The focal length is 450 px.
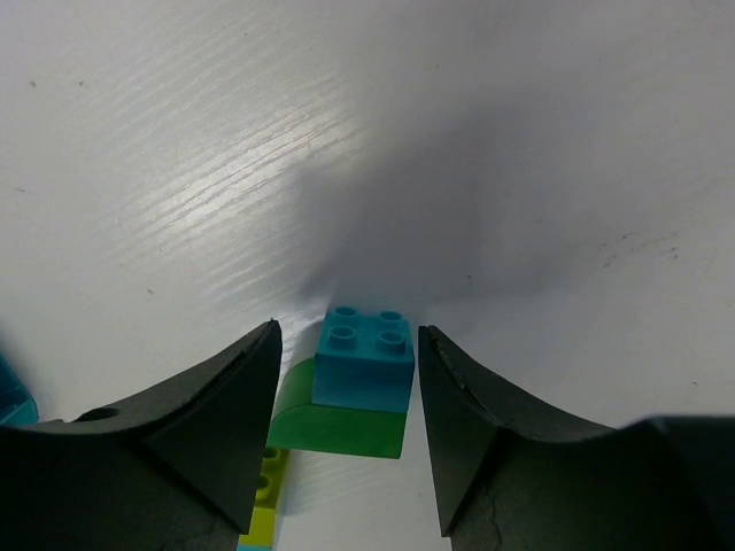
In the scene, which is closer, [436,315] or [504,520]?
[504,520]

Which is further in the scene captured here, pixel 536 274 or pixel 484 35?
pixel 536 274

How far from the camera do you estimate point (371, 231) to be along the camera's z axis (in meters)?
0.16

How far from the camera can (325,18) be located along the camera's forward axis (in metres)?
0.13

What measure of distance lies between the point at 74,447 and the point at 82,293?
0.478 ft

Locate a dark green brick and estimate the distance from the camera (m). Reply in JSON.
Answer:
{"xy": [341, 428], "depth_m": 0.144}

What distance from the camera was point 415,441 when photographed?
18.6 centimetres

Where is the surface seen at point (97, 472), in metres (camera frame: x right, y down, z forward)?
(-0.030, 0.022, 0.050)

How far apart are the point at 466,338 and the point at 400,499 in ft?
0.28

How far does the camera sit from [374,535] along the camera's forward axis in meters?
0.20

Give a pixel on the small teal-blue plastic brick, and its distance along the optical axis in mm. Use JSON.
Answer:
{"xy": [365, 357], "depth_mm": 133}

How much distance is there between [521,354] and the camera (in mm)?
170

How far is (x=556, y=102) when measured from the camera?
0.14 metres

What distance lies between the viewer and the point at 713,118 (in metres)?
0.14

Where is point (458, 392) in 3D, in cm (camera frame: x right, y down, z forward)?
(1.9, 2.3, 9.1)

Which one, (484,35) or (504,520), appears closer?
(504,520)

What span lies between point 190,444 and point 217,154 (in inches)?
4.06

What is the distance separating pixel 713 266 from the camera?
156 mm

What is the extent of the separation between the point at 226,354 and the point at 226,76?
8.8cm
